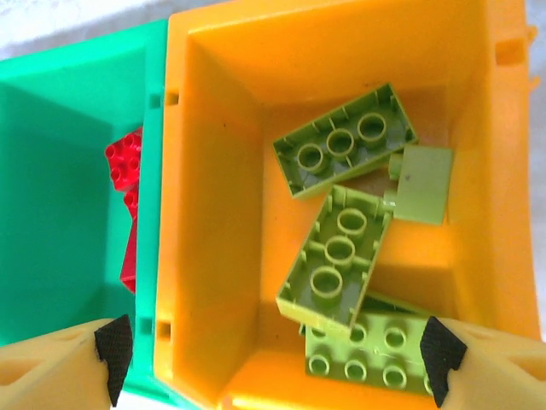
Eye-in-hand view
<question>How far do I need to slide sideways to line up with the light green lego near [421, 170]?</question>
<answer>2.4 in right</answer>
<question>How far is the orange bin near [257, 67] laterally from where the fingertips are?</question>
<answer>0.3 in left</answer>
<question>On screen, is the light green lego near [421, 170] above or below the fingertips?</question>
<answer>above</answer>
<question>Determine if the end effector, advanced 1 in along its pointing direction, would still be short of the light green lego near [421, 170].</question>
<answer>yep</answer>
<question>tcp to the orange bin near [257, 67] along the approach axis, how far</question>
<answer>around 4.0 in</answer>
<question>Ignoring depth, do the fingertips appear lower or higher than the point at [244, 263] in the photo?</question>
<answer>lower</answer>
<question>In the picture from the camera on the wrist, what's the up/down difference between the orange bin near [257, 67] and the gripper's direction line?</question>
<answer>2.5 in up</answer>
